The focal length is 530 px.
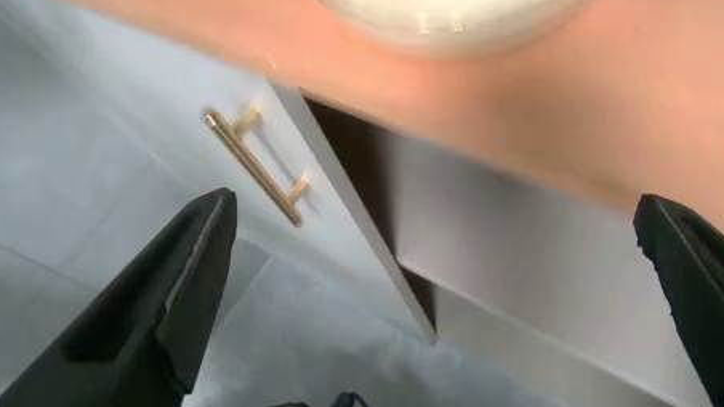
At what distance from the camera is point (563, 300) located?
495 millimetres

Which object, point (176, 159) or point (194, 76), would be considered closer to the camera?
point (194, 76)

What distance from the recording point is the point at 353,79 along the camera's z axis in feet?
0.667

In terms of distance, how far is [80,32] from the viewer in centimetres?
45.0

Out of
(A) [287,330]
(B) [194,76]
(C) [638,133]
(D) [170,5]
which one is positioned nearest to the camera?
(C) [638,133]

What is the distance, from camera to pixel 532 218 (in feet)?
1.804

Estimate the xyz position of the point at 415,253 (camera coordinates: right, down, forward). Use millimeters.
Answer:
(59, 55, 566)

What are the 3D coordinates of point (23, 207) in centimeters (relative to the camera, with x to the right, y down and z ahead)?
(-41.5, 0.6, 67.5)

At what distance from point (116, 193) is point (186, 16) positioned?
58.6 cm

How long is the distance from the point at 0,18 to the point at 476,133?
0.602 m

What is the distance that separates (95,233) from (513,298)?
1.918 ft

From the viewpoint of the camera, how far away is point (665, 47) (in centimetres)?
17.0

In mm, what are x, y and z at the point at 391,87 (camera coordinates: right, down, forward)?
(11, -43, 197)

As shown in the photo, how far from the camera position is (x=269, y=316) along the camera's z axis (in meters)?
1.039

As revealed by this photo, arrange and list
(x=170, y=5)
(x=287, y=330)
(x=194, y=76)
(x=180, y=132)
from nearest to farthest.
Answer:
(x=170, y=5) < (x=194, y=76) < (x=180, y=132) < (x=287, y=330)

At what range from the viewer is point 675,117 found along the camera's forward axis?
0.158 meters

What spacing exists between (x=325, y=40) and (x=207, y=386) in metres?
0.958

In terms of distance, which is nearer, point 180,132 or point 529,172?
point 529,172

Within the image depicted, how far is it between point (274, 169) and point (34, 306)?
494mm

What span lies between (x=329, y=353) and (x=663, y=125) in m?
0.875

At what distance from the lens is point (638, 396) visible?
2.182ft

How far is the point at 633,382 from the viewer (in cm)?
44.3

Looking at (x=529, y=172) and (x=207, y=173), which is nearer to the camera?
(x=529, y=172)
